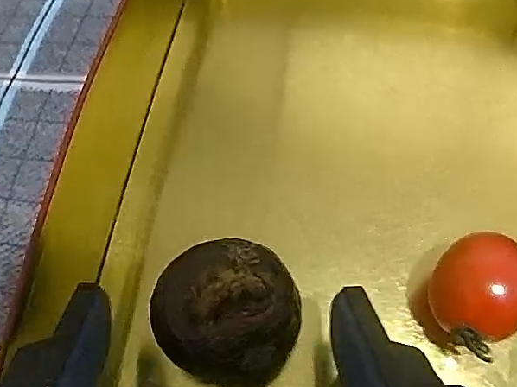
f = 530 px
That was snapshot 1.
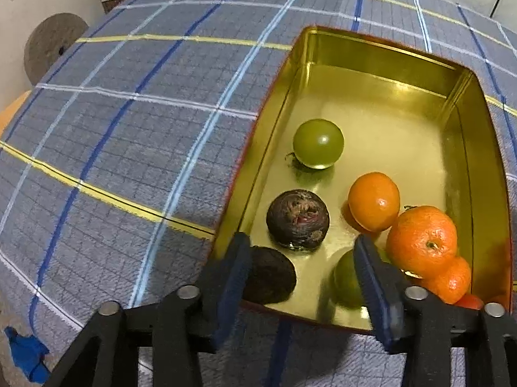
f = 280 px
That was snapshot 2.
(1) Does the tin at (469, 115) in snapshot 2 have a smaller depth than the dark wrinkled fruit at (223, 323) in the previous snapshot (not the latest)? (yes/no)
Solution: No
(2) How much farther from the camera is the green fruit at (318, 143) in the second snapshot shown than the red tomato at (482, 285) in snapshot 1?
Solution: 0.064 m
